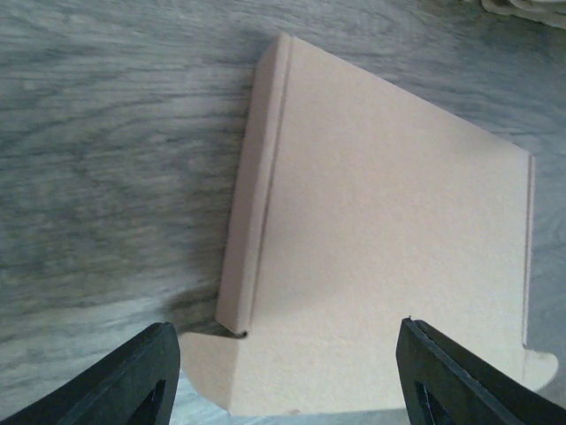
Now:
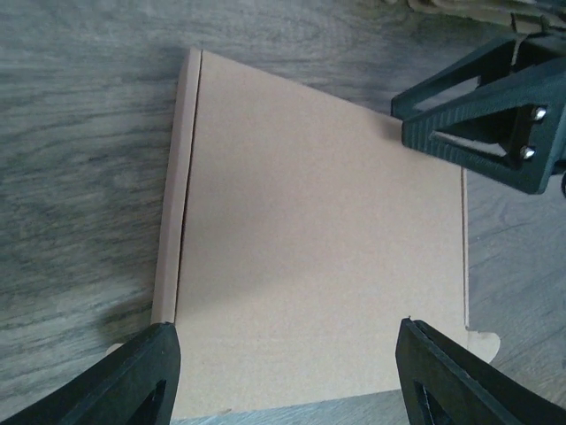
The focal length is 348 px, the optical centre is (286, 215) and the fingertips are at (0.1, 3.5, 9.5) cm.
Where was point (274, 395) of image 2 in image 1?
[339, 399]
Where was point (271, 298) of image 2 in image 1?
[344, 299]
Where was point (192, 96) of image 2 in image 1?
[279, 83]
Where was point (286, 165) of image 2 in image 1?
[365, 160]
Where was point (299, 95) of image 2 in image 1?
[381, 90]
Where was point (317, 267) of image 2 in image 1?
[390, 271]
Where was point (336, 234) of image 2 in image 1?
[409, 237]
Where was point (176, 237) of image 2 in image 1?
[256, 227]
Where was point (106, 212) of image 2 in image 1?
[179, 195]
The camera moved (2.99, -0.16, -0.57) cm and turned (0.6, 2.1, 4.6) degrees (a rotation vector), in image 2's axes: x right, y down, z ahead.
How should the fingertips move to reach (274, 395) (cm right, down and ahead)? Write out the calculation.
In image 1: (339, 399)
Lens distortion: small
With the camera's turn undone = (339, 399) rotated by (-0.6, -2.1, -4.6) degrees = (341, 398)
Disparity in x = 341 - 274 = 67 px
Pixels from centre = 341 - 286 = 55 px
Depth = (focal length · move right - pixels from centre · move ahead) / disparity = (348 · 2.99 - 55 · (-0.57)) / 67 = (1040.52 - (-31.35)) / 67 = 1071.87 / 67 = 16.0 cm
Right of the camera = (x - centre x) · depth / focal length = (274 - 286) · 16.0 / 348 = -0.6 cm
Down from the camera = (y - centre y) · depth / focal length = (395 - 215) · 16.0 / 348 = 8.3 cm
From the fingertips = (right, down, depth) - fingertips = (-0.6, 8.3, 16.0) - (0.1, 3.5, 9.5) = (-0.7, 4.8, 6.5) cm
Is that point where the fingertips would close? no
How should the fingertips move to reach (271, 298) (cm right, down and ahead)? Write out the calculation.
In image 1: (344, 299)
Lens distortion: small
With the camera's turn undone = (344, 299) rotated by (-0.6, -2.1, -4.6) degrees = (338, 298)
Disparity in x = 338 - 271 = 67 px
Pixels from centre = 338 - 286 = 52 px
Depth = (focal length · move right - pixels from centre · move ahead) / disparity = (348 · 2.99 - 52 · (-0.57)) / 67 = (1040.52 - (-29.64)) / 67 = 1070.16 / 67 = 16.0 cm
Right of the camera = (x - centre x) · depth / focal length = (271 - 286) · 16.0 / 348 = -0.7 cm
Down from the camera = (y - centre y) · depth / focal length = (298 - 215) · 16.0 / 348 = 3.8 cm
From the fingertips = (right, down, depth) - fingertips = (-0.7, 3.8, 16.0) - (0.1, 3.5, 9.5) = (-0.8, 0.3, 6.5) cm
Is that point where the fingertips would close? no
